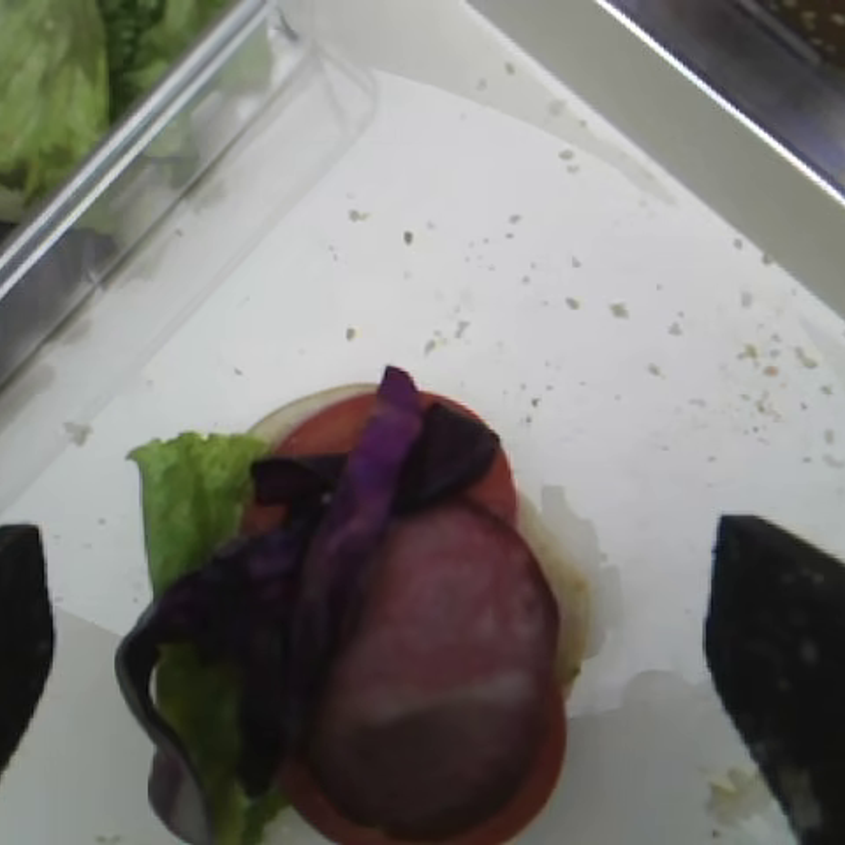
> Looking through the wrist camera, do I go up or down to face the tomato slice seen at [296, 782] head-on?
down
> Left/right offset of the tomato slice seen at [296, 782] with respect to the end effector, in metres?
left: 0.016 m
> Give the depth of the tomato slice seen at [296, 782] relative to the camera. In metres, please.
0.165 m
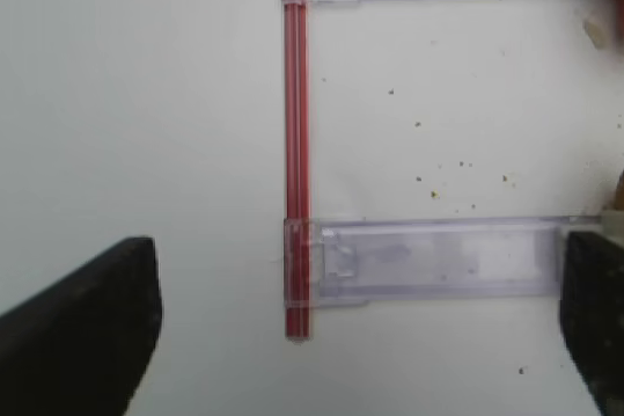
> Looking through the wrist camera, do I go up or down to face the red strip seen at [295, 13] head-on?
up
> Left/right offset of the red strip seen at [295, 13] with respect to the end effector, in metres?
left: 0.029 m
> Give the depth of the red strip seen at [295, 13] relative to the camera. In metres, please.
0.268 m
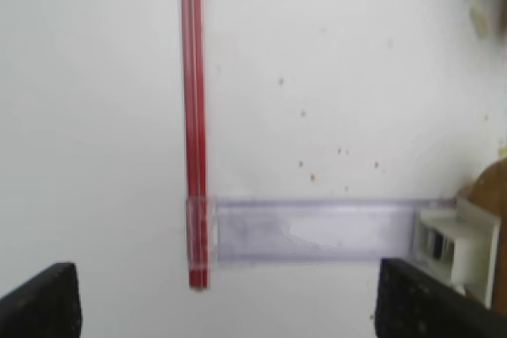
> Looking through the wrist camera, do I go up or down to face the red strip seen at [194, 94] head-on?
up
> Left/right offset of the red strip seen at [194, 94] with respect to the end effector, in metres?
left: 0.016 m
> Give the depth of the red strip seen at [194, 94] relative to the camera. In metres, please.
0.224 m
